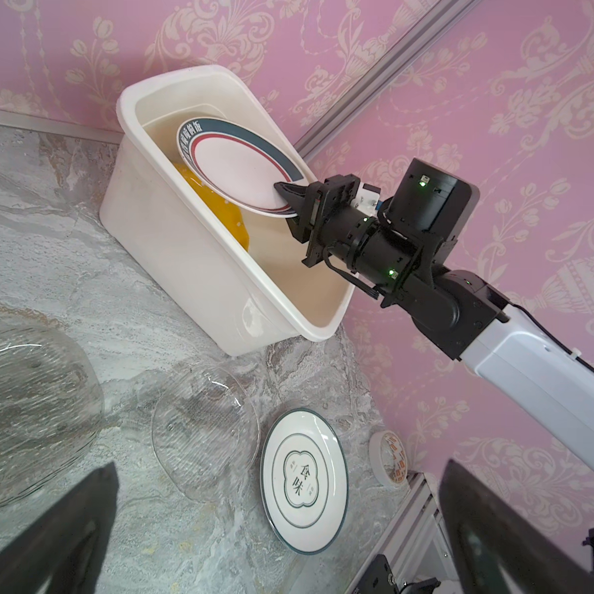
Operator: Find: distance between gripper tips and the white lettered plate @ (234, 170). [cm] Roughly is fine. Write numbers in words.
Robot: forty centimetres
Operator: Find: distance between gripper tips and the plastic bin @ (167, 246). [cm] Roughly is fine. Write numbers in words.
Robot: thirty-five centimetres
